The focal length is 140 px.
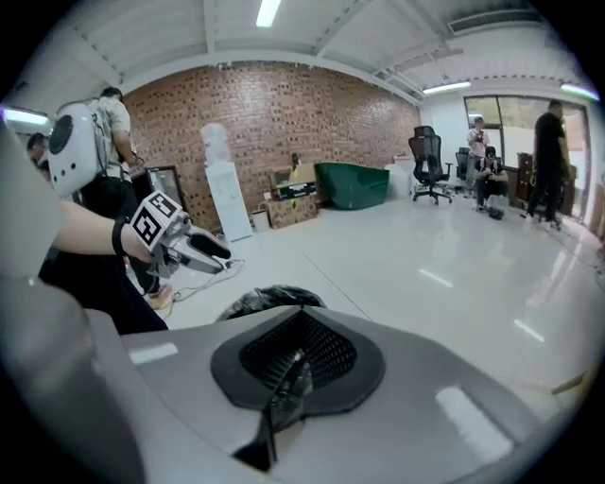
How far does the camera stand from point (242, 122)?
148.2cm

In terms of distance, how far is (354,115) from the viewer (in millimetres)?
2020

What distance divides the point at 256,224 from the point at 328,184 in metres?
1.084

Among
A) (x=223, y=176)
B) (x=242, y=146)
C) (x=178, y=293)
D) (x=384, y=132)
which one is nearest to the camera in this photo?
(x=178, y=293)

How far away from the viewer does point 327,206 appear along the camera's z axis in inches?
93.51

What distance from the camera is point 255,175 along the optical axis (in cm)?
179.2

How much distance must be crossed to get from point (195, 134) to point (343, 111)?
2307mm

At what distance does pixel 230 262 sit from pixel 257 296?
2.814 feet

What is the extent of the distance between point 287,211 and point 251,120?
1.341 meters

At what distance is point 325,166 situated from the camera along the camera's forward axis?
1664mm

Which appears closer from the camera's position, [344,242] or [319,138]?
[344,242]

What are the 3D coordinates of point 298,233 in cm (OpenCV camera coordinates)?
(-5.6, -4.6, 148.6)

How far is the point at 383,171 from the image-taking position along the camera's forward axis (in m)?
1.808

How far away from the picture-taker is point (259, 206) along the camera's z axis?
76.53 inches

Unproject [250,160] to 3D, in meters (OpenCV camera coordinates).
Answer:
(-0.712, -1.028, 1.697)

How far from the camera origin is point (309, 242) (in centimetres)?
123.4

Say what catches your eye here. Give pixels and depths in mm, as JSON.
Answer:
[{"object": "basket", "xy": [269, 299], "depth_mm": 305}]

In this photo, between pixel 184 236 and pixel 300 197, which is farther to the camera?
pixel 300 197
